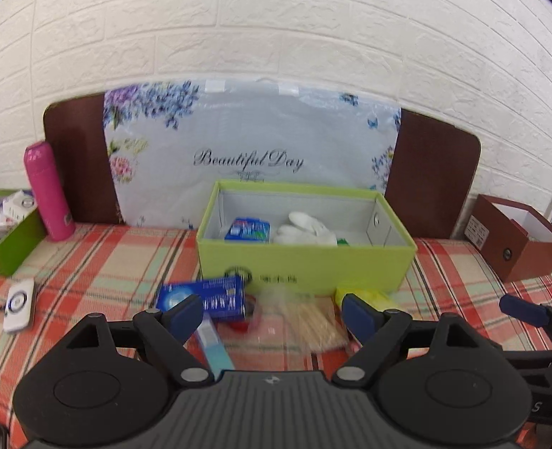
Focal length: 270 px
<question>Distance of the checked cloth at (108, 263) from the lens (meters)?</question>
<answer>Looks like 0.360 m.</answer>
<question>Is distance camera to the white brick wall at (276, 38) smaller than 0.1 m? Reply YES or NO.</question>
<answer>NO.</answer>
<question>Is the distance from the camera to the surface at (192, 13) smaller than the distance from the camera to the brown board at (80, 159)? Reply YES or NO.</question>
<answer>YES.</answer>
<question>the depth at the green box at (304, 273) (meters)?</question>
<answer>Around 0.325 m.</answer>
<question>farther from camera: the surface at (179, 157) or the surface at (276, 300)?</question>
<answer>The surface at (179, 157) sits farther back.</answer>
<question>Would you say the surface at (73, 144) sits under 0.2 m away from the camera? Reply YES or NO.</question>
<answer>NO.</answer>
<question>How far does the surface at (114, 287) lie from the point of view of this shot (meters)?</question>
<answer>About 0.322 m from the camera.</answer>
